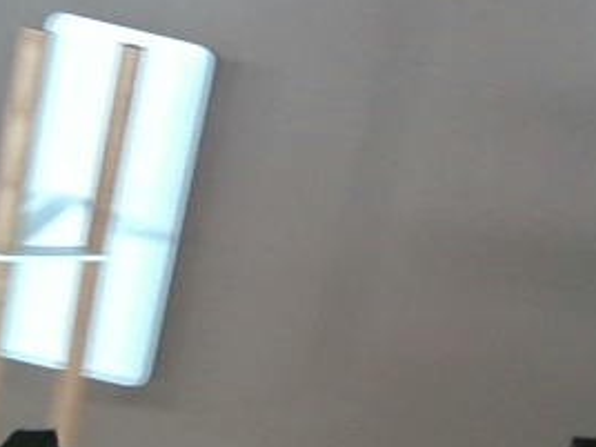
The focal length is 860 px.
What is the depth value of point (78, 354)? 50.4 centimetres
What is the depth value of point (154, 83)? 56.1 centimetres
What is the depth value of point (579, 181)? 55.4 centimetres
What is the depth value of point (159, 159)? 57.4 centimetres
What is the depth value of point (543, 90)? 54.1 centimetres
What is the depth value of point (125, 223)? 58.8 centimetres
